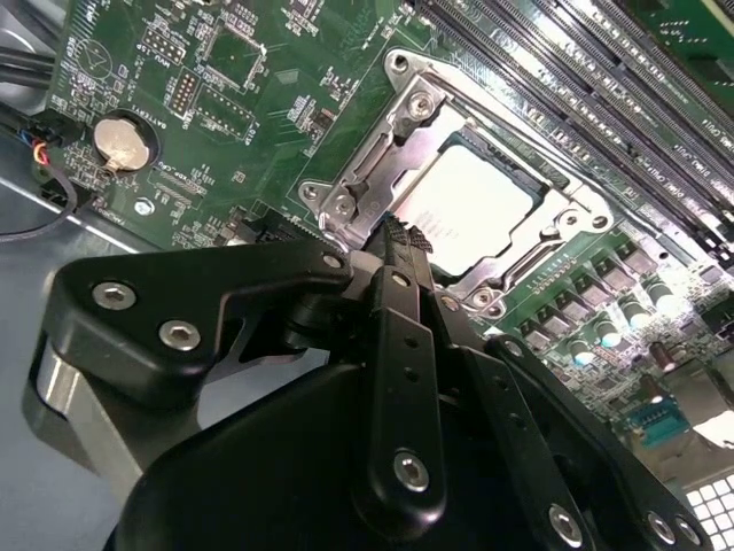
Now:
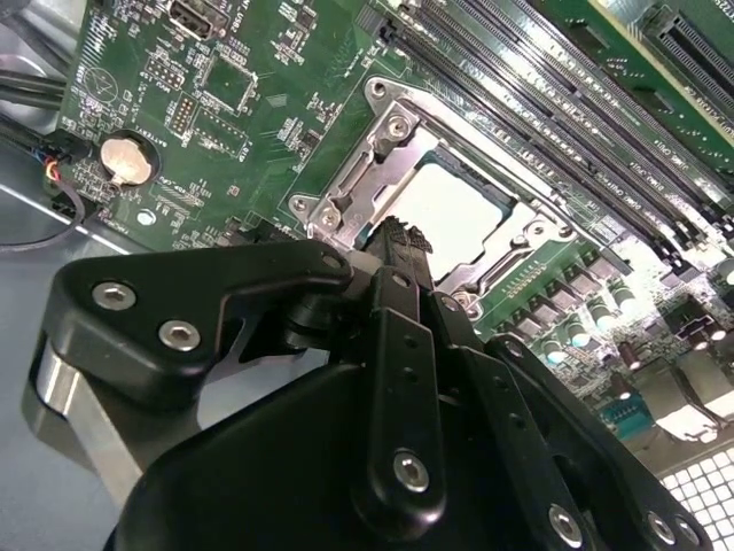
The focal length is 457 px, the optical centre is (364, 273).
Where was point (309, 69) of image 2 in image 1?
[323, 40]
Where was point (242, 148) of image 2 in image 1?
[248, 130]
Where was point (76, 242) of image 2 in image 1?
[68, 233]
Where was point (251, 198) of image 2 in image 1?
[258, 185]
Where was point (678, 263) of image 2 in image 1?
[724, 256]
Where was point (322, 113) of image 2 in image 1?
[337, 90]
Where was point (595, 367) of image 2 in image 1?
[624, 369]
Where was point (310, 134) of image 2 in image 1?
[323, 114]
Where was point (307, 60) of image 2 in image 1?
[322, 30]
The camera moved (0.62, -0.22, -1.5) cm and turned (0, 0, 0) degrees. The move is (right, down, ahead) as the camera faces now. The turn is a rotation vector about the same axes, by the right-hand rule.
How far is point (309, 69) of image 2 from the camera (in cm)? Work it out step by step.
In image 1: (323, 40)
Lens distortion: small
Corrected for the turn = (323, 40) rotated by (0, 0, 0) degrees = (323, 40)
Disparity in y = 40 - 69 = -29 px
Pixels from centre = 40 - 273 = -233 px
Depth = (focal length · move down - pixels from centre · move ahead) / disparity = (457 · (-0.22) - (-233) · (-1.5)) / (-29) = (-100.54 - 349.5) / (-29) = -450.04 / (-29) = 15.5 cm
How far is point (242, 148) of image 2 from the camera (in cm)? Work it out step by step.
In image 1: (248, 130)
Lens distortion: small
Corrected for the turn = (248, 130) rotated by (0, 0, 0) degrees = (248, 130)
Disparity in y = 130 - 148 = -18 px
Pixels from centre = 130 - 273 = -143 px
Depth = (focal length · move down - pixels from centre · move ahead) / disparity = (457 · (-0.22) - (-143) · (-1.5)) / (-18) = (-100.54 - 214.5) / (-18) = -315.04 / (-18) = 17.5 cm
